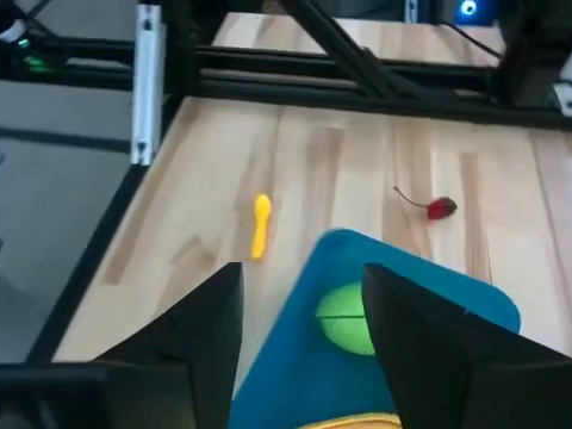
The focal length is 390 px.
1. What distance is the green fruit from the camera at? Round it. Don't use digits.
Twenty-five centimetres.
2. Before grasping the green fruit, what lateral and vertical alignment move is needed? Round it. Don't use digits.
Right: three centimetres / down: nine centimetres.
